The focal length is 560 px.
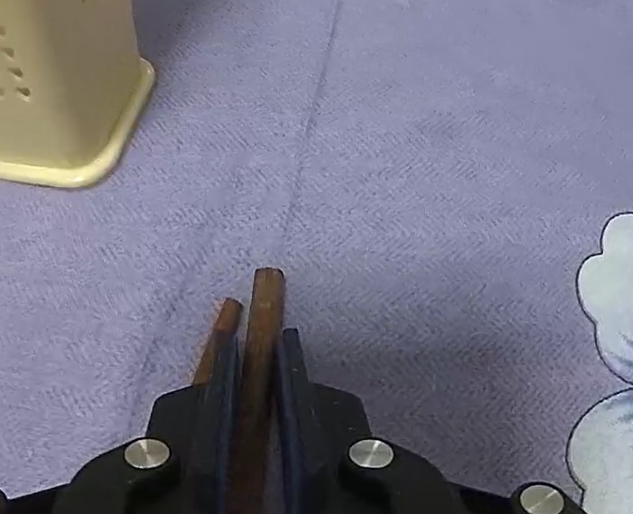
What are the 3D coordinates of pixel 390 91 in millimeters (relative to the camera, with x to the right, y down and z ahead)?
(27, -58, 189)

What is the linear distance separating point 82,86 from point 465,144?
0.396 ft

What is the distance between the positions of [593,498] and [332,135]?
0.133 m

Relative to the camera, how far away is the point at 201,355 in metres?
0.134

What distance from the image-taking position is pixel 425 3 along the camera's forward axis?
22.1cm

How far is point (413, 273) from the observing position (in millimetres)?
150

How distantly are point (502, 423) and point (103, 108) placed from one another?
0.142 metres

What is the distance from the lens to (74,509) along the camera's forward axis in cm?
6.2

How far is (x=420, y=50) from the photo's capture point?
20.3 cm

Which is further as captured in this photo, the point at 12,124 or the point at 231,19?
the point at 231,19

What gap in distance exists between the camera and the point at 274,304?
0.137 meters

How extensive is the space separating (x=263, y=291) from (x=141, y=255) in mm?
38

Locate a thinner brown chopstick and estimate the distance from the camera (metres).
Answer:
(218, 333), 0.131 metres

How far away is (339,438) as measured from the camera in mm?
85

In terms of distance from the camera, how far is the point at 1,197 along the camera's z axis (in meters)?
0.157

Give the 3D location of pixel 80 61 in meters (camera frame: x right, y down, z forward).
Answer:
(-0.064, -0.053, 0.134)

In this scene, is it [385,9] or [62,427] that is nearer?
[62,427]

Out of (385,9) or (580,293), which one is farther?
(385,9)
